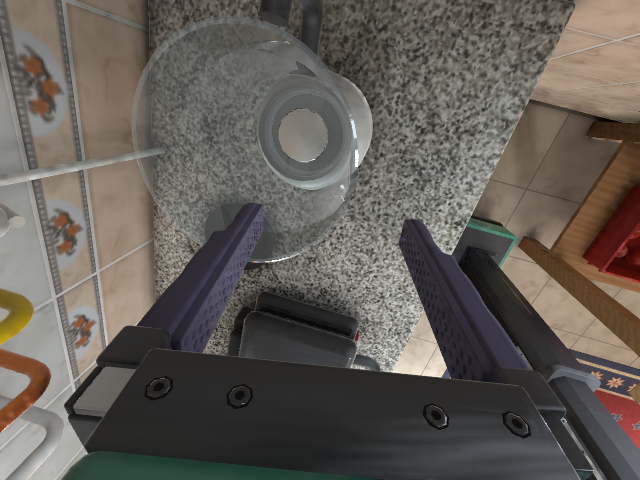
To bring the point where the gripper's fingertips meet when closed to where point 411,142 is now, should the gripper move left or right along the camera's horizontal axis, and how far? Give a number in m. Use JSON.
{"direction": "right", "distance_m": 0.146}

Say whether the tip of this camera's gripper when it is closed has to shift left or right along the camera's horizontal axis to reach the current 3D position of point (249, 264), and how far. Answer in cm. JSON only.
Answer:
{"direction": "left", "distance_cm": 15.5}

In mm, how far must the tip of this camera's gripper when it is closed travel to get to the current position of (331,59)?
393

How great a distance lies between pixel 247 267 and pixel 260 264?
3.1cm

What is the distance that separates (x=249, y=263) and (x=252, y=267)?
0.43 inches

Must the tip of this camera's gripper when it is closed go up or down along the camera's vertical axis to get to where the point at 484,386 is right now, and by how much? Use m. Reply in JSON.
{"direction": "down", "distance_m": 0.040}

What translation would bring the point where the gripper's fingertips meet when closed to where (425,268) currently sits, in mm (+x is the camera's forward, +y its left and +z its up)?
(-43, -39, -22)

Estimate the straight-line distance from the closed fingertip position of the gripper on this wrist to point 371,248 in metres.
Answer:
0.414

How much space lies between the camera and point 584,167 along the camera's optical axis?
4.071 feet

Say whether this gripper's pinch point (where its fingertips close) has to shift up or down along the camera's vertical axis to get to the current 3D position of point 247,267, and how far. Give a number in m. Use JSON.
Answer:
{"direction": "down", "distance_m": 0.067}

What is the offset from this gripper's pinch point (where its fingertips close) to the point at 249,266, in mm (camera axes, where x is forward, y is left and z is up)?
(435, 155, -65)

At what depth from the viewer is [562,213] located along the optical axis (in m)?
1.330

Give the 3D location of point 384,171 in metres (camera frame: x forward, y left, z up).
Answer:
(0.506, -0.114, 0.121)

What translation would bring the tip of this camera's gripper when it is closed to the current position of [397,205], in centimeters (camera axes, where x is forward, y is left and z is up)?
(35.9, -13.5, 5.4)

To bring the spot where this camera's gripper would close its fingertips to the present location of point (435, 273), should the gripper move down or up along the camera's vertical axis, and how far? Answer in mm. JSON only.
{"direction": "down", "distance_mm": 23}

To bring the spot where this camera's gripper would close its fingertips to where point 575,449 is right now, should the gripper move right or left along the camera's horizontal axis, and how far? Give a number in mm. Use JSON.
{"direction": "right", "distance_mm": 47}

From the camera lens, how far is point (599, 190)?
1072 mm

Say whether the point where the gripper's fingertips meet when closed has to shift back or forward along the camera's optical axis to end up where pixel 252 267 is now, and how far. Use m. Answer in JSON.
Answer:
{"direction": "forward", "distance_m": 0.435}

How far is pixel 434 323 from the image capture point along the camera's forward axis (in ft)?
0.361

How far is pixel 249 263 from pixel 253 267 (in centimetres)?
1.2
